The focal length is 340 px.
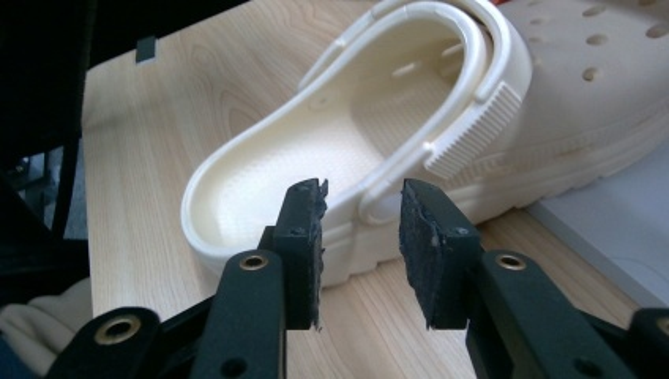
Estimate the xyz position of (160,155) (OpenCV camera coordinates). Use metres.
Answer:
(-0.136, -0.026, 0.267)

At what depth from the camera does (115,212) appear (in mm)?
240

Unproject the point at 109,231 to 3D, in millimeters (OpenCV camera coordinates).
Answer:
(-151, 29, 230)

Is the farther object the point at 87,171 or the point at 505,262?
the point at 87,171

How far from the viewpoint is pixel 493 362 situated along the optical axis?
6.5cm

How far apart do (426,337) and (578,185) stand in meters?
0.114

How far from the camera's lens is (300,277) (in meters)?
0.075

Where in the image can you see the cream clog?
(355, 166)

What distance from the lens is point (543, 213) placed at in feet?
0.593

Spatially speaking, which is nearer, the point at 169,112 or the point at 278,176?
the point at 278,176

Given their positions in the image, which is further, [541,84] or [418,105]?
[418,105]

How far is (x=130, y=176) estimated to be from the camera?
0.849 feet

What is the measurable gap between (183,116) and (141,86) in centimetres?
8.1

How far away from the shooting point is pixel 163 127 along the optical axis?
0.287 metres

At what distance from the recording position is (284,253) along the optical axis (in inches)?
2.90

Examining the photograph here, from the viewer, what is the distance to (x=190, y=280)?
7.79 inches

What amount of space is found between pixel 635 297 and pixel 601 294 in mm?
13

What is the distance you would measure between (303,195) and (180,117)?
24.1 cm
